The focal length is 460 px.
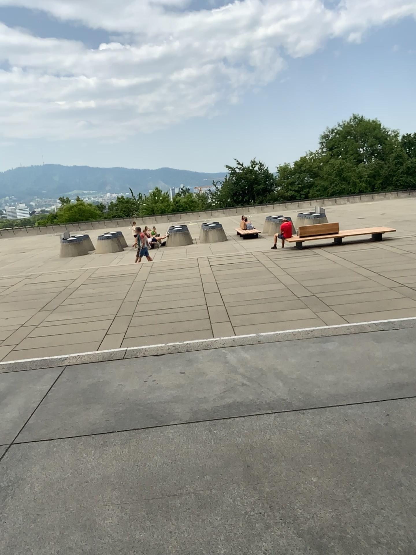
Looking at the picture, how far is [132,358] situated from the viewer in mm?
4406

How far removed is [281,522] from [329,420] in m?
0.94

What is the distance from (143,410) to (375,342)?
83.3 inches

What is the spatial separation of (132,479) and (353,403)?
1.47 meters

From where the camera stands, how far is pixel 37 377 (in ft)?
13.1

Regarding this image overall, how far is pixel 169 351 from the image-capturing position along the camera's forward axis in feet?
14.7

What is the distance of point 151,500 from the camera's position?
2203mm

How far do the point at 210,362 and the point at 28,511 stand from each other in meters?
2.07

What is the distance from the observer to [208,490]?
2.25 meters

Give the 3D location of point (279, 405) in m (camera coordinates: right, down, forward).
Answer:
(0.47, 0.85, 3.05)

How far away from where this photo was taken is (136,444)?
2744 mm

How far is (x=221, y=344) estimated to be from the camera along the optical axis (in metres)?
4.57

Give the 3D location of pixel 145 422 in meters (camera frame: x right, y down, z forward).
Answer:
(-0.41, 0.95, 3.00)

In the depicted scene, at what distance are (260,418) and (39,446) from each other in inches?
54.1

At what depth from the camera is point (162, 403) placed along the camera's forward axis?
3.25 metres

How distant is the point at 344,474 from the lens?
226 centimetres

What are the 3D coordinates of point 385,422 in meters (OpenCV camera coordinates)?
(1.03, 0.86, 2.69)
